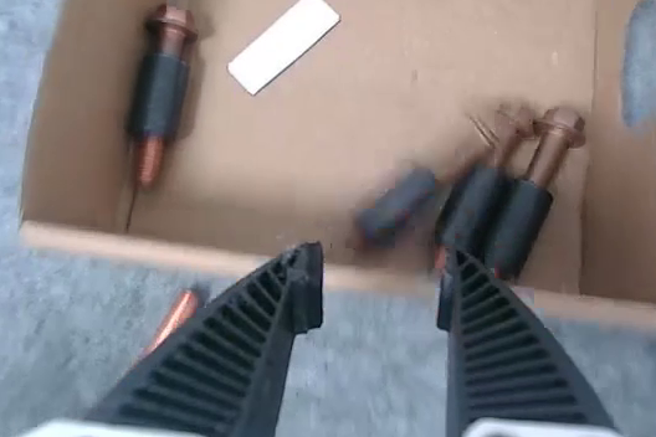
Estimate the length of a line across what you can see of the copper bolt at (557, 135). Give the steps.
True size ≈ 3.0 cm
Edge pixels: (526, 171), (577, 112)
Size in the image = √((577 - 526)² + (171 - 112)²) = 78 px
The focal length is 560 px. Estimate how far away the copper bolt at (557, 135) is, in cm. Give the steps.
Distance = focal length · true size / size in the image = 560 · 3.0 / 78 = 21.5 cm
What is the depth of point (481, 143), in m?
0.232
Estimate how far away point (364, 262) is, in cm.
22.2
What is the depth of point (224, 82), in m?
0.240
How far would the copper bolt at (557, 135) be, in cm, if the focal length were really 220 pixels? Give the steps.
Distance = focal length · true size / size in the image = 220 · 3.0 / 78 = 8.5 cm
